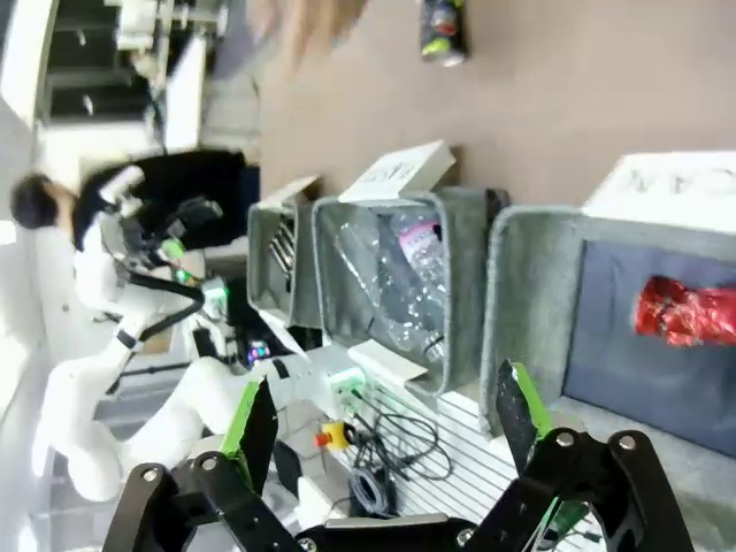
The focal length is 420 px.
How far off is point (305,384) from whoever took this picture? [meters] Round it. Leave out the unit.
0.94

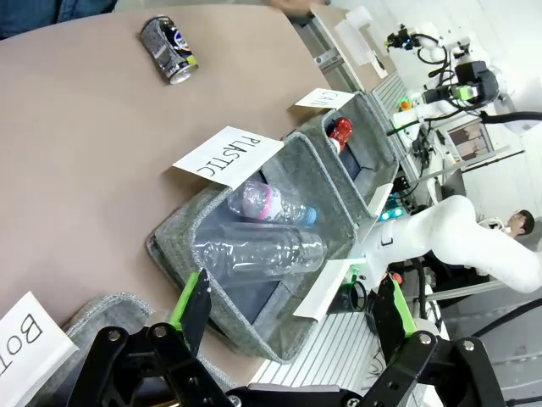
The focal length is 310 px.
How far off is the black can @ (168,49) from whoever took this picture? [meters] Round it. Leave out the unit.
0.40

